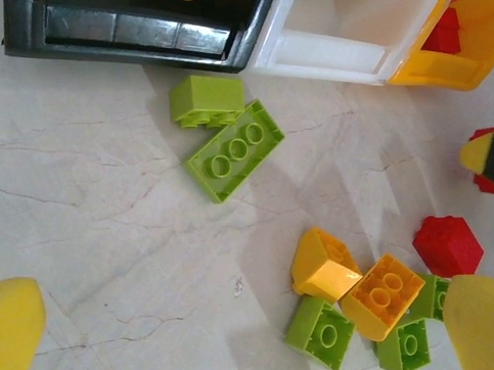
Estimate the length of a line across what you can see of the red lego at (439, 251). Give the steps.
Real size: about 4.5 cm
Endpoints: (423, 262), (471, 231)
Size in pixels = sqrt((471 - 423)^2 + (262 - 231)^2) = 57 px
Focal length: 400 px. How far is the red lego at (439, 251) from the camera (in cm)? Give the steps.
Depth = focal length * real size / size in pixels = 400 * 4.5 / 57 = 31.6 cm
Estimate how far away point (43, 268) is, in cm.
18.9
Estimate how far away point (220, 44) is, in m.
0.214
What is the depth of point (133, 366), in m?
0.202
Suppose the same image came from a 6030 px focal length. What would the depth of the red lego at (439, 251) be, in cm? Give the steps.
Depth = focal length * real size / size in pixels = 6030 * 4.5 / 57 = 476.1 cm
